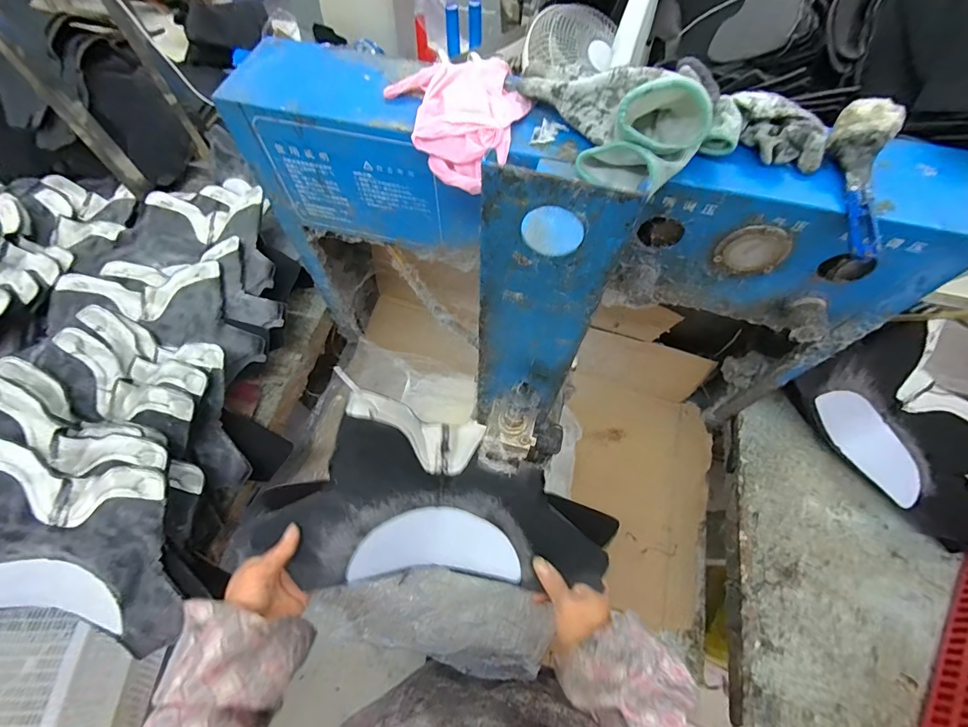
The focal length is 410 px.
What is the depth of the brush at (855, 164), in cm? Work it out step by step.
Edge pixels: (880, 97), (849, 254)
Actual size across the line of sight: about 12.5 cm
Size in pixels = sqrt((880 - 849)^2 + (254 - 97)^2) = 160 px
Distance from the camera = focal length * actual size / size in pixels = 410 * 12.5 / 160 = 32.0 cm
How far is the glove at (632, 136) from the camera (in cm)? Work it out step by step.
Edge pixels: (510, 89), (713, 111)
Actual size across the line of sight: about 16.7 cm
Size in pixels = sqrt((713 - 510)^2 + (111 - 89)^2) = 204 px
Distance from the camera = focal length * actual size / size in pixels = 410 * 16.7 / 204 = 33.6 cm
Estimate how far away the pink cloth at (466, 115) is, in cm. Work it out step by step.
Edge pixels: (405, 77), (480, 193)
Actual size across the line of sight: about 12.3 cm
Size in pixels = sqrt((480 - 405)^2 + (193 - 77)^2) = 138 px
Distance from the camera = focal length * actual size / size in pixels = 410 * 12.3 / 138 = 36.5 cm
